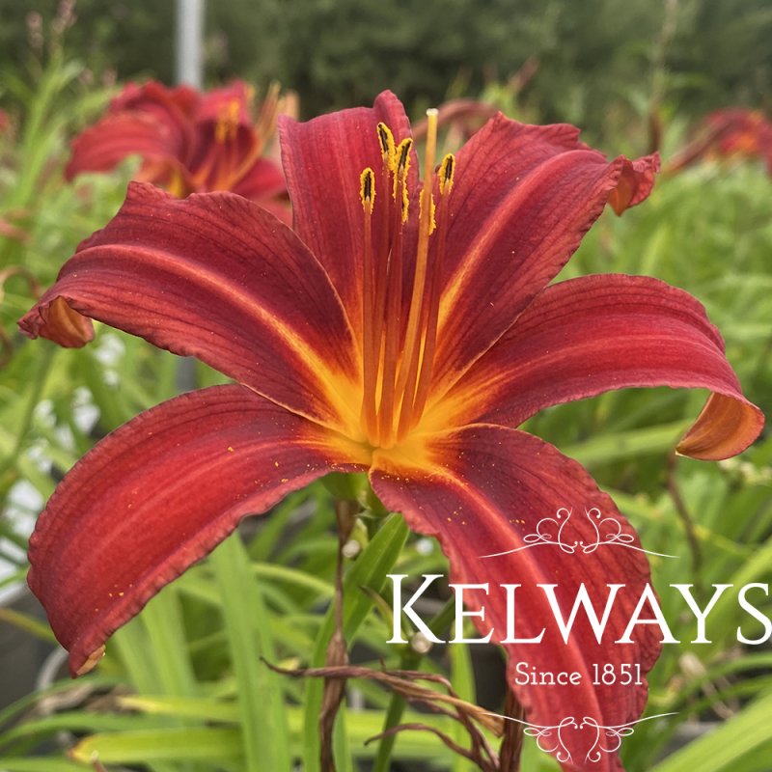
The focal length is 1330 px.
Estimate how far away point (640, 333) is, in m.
0.243
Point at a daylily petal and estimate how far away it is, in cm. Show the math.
Position in the image: (216, 296)
Endpoints: (86, 241), (358, 363)
Size in the image = sqrt((358 - 86)**2 + (363 - 241)**2) = 298 px
Physical size ~ 5.6 cm
Depth = focal length * physical size / size in the image = 1330 * 5.6 / 298 = 25.0 cm
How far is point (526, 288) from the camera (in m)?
0.252
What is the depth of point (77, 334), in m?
0.249
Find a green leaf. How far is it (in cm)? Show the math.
Position in the image: (160, 746)
Endpoints: (69, 752), (239, 742)
Size in the image = sqrt((239 - 69)**2 + (752 - 742)**2) = 170 px
Physical size ~ 4.2 cm
Depth = focal length * physical size / size in the image = 1330 * 4.2 / 170 = 32.9 cm
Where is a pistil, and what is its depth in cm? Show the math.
Position in the image: (383, 289)
Endpoints: (389, 446), (429, 110)
Size in the image = sqrt((429 - 389)**2 + (446 - 110)**2) = 338 px
Physical size ~ 6.3 cm
Depth = focal length * physical size / size in the image = 1330 * 6.3 / 338 = 24.8 cm
